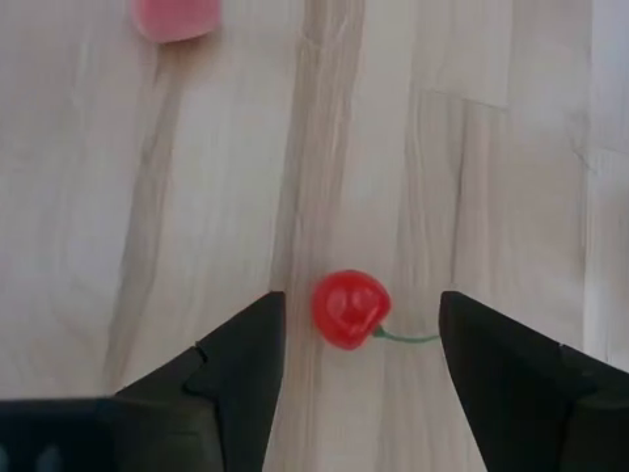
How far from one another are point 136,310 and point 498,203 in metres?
0.145

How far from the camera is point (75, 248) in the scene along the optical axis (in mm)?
134

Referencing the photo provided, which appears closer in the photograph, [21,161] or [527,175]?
[21,161]

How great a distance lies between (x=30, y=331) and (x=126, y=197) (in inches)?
1.91

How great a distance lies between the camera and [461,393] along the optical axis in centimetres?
9.2

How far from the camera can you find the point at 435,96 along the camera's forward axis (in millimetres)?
174

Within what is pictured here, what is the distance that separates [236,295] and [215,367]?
0.259 feet

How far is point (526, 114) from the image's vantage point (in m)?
0.185

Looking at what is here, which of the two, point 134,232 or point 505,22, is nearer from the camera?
point 134,232

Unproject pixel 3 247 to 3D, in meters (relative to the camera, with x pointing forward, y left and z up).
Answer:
(0.129, 0.093, -0.003)

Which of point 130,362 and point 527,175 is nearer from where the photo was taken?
point 130,362

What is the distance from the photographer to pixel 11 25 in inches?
5.37

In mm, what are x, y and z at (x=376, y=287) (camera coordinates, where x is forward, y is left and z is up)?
(139, -21, -17)

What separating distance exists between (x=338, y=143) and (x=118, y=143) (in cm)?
7.6

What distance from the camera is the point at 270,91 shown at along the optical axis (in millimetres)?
156

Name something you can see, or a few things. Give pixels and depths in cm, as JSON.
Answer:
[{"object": "red cherry", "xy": [349, 311], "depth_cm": 13.5}]

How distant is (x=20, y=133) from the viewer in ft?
0.438

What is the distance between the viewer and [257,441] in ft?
0.263
